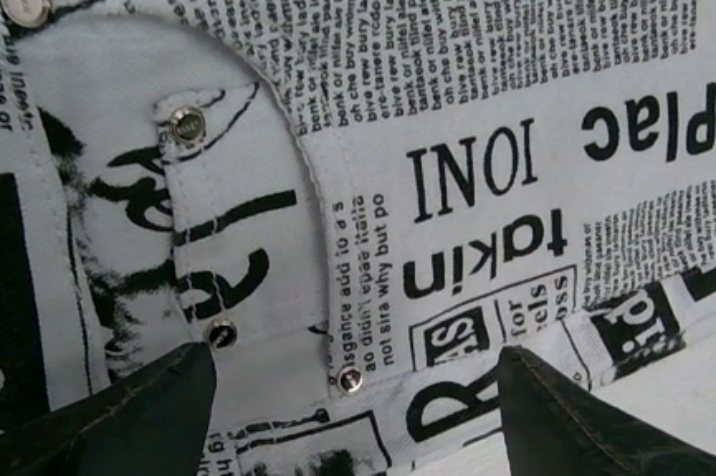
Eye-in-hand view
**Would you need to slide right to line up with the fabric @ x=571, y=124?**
yes

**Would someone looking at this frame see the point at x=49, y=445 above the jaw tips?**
no

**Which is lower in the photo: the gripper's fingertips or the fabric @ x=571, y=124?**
the gripper's fingertips

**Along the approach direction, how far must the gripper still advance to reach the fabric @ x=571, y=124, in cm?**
7.5 centimetres

